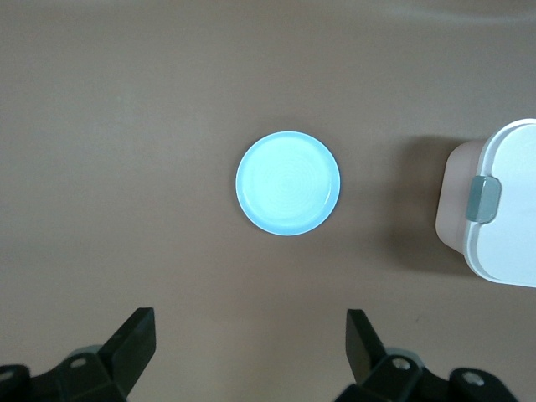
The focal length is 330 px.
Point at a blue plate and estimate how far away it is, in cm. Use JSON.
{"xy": [287, 175], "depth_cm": 59.1}
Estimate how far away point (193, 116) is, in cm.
57.7
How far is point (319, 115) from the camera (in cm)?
58.3
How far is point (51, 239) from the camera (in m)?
0.599
